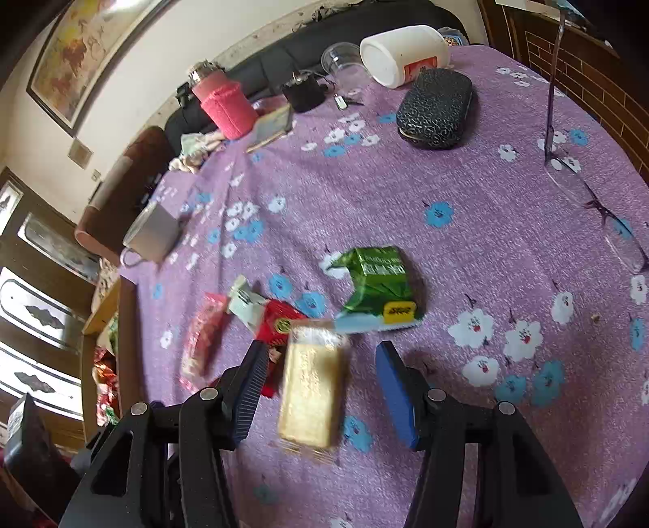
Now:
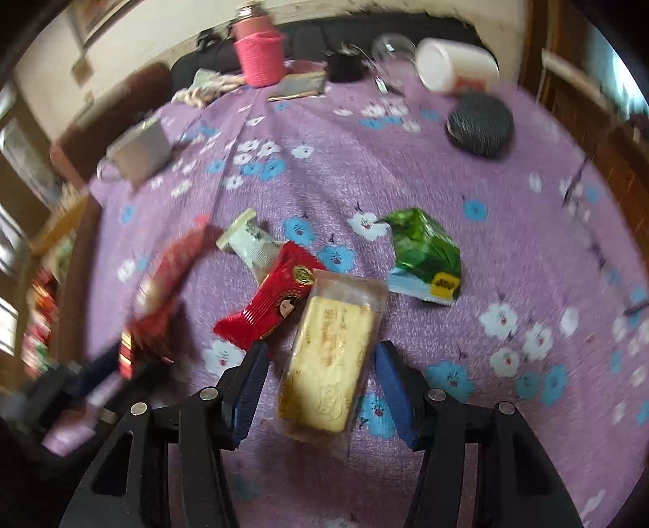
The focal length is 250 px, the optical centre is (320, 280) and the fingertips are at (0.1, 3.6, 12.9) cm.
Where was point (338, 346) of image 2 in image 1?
[314, 382]
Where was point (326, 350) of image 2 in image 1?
[306, 385]
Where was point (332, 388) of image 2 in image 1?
[314, 415]
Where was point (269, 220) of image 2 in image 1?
[260, 280]
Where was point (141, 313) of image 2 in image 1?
[185, 373]
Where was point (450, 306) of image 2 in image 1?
[415, 326]
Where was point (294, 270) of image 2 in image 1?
[276, 323]
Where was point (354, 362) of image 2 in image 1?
[328, 392]
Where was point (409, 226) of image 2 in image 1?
[354, 266]
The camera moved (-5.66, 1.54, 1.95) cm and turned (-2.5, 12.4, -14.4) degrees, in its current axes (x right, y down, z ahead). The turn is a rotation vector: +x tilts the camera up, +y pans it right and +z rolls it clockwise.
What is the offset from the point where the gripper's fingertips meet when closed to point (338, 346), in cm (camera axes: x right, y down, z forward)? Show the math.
Match in image 1: (314, 382)
Lens distortion: small
Without the rotation = (314, 382) rotated by (2.5, -12.4, 14.4) degrees = (235, 362)
Parallax in x = 235 - 338 = -103 px
Pixels from centre = 235 - 320 = -85 px
Depth = (focal length × move right - pixels from centre × move ahead) / parallax = (250 × (-5.66) - (-85) × 1.95) / (-103) = (-1415 - (-165.75)) / (-103) = -1249.25 / (-103) = 12.1 cm
Right of the camera = (x - centre x) × depth / focal length = (338 - 320) × 12.1 / 250 = 0.9 cm
Down from the camera = (y - centre y) × depth / focal length = (346 - 280) × 12.1 / 250 = 3.2 cm
From the fingertips = (right, down, depth) - fingertips = (0.9, 3.2, 12.1) - (0.1, 3.6, 12.9) = (0.8, -0.4, -0.8) cm
Between the fingers? yes
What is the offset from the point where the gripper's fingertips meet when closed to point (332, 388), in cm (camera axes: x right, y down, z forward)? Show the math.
Match in image 1: (314, 415)
Lens distortion: large, but it has little effect on this depth
Without the rotation = (314, 415) rotated by (2.5, -12.4, 14.4) degrees = (227, 394)
Parallax in x = 227 - 332 = -105 px
Pixels from centre = 227 - 320 = -93 px
Depth = (focal length × move right - pixels from centre × move ahead) / parallax = (250 × (-5.66) - (-93) × 1.95) / (-105) = (-1415 - (-181.35)) / (-105) = -1233.65 / (-105) = 11.7 cm
Right of the camera ≈ 0.6 cm
Down from the camera ≈ 5.5 cm
From the fingertips = (right, down, depth) - fingertips = (0.6, 5.5, 11.7) - (0.1, 3.6, 12.9) = (0.5, 1.9, -1.2) cm
Between the fingers? maybe
